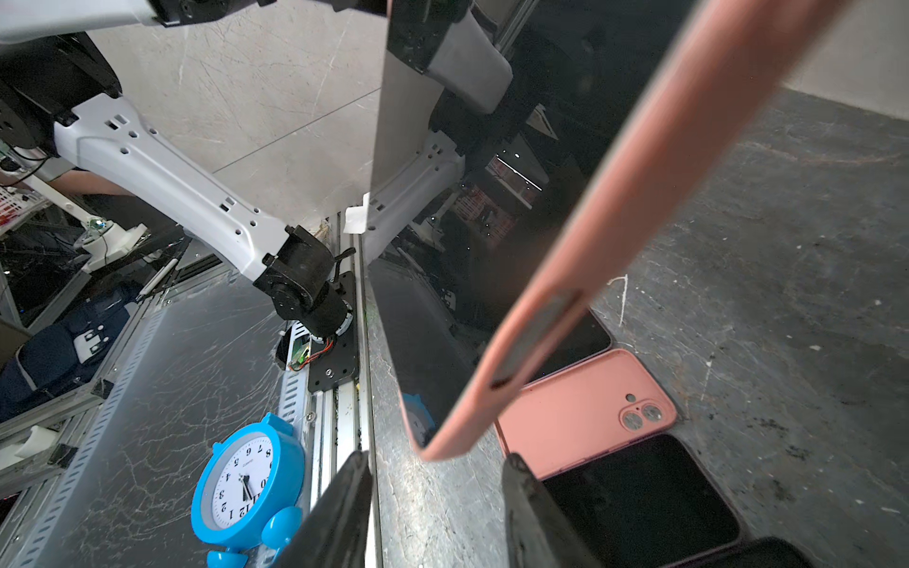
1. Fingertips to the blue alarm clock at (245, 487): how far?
33.8 centimeters
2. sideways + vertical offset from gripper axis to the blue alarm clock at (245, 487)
left 20.0 centimeters, down 23.3 centimeters
